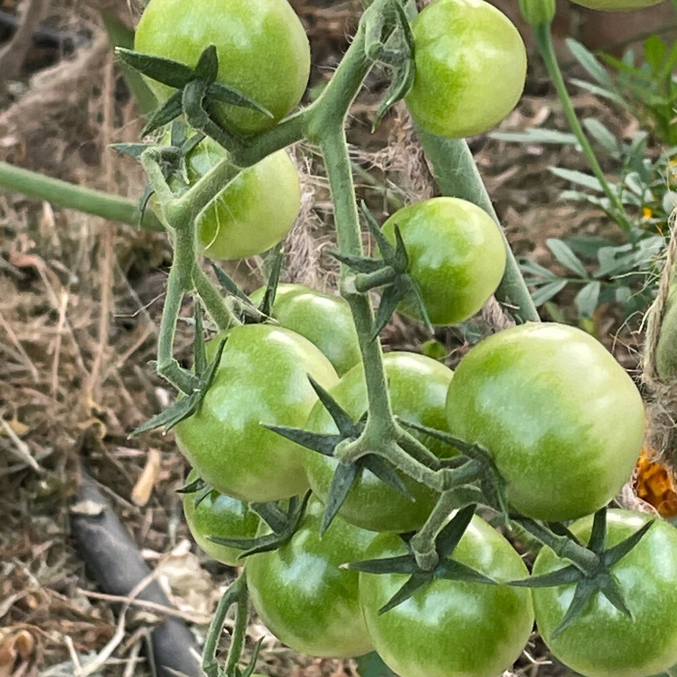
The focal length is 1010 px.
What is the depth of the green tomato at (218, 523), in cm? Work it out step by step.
Edge pixels: (182, 495), (255, 535)
Real span: about 3.1 cm
Span in pixels = sqrt((255 - 182)^2 + (535 - 495)^2) = 83 px
Depth = focal length * real span / span in pixels = 1010 * 3.1 / 83 = 37.7 cm
